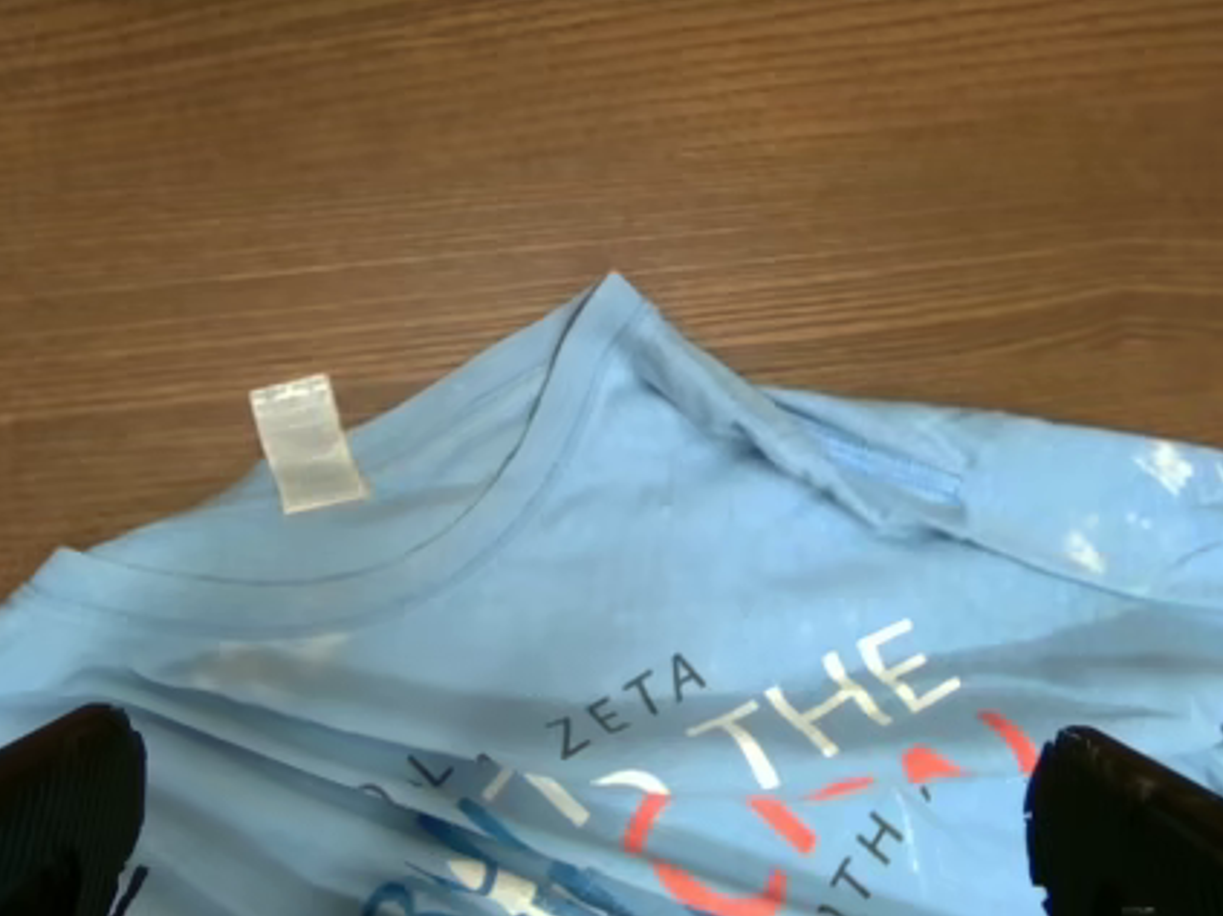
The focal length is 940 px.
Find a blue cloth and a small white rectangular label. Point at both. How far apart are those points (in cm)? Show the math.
Blue cloth: at (631, 689), depth ~ 31.9 cm
Small white rectangular label: at (296, 411), depth ~ 32.0 cm
Offset in the image plane ~ 14.8 cm
Depth offset = 32.0 - 31.9 = 0.1 cm
Distance = sqrt(offset in the image plane**2 + depth offset**2) = sqrt(14.8**2 + 0.1**2) = 14.8 cm
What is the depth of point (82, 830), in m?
0.09
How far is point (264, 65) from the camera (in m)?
0.34
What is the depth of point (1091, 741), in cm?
8.7
